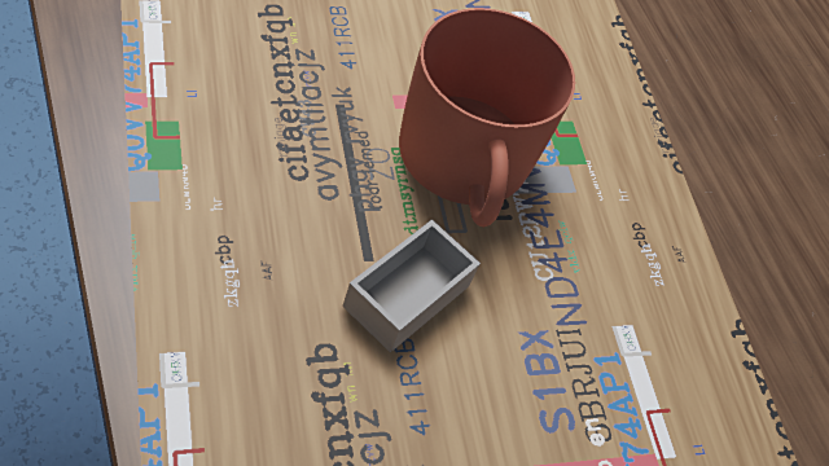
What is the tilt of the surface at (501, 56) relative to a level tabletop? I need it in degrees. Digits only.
88
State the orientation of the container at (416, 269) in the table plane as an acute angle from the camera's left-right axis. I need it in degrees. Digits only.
47
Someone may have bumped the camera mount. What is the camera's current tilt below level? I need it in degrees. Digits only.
53
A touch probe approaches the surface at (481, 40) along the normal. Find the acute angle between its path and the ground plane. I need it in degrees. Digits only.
1
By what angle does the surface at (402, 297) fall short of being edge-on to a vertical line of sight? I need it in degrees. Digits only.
90
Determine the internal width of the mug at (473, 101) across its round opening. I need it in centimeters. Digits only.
9
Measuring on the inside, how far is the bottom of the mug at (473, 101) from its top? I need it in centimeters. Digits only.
8
